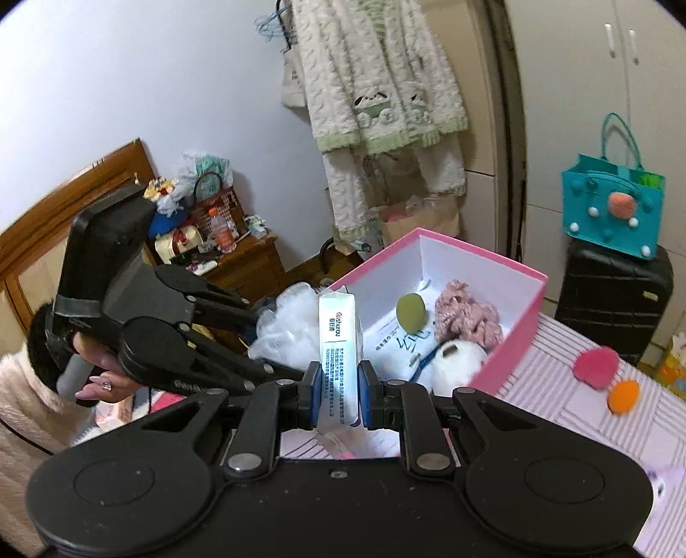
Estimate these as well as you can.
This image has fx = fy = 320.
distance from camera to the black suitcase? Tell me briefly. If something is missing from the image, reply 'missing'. Looks like 61.5 cm.
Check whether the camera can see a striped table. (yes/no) yes
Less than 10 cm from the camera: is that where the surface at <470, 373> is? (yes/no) no
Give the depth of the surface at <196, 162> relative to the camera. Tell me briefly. Estimated at 108.6 cm.
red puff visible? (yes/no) yes
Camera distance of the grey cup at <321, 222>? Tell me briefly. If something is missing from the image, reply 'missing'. missing
